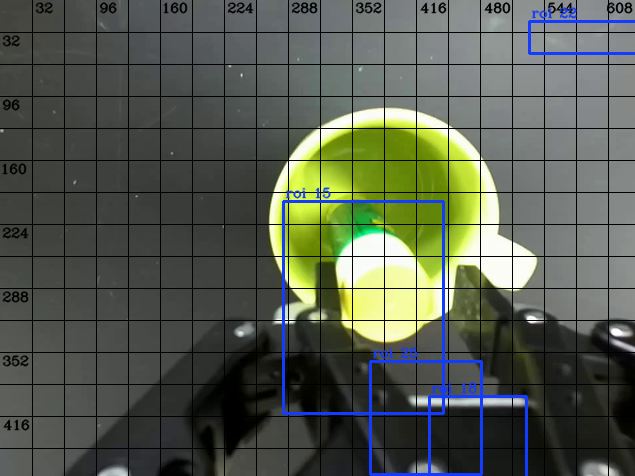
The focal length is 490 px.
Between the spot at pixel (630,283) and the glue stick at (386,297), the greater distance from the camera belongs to the spot at pixel (630,283).
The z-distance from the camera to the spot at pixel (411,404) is 3.4 inches.
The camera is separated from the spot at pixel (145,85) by 10.2 inches.
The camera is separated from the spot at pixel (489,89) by 10.5 inches.
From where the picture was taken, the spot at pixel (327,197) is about 10.3 inches away.
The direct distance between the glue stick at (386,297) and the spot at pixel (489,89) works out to 6.4 inches.
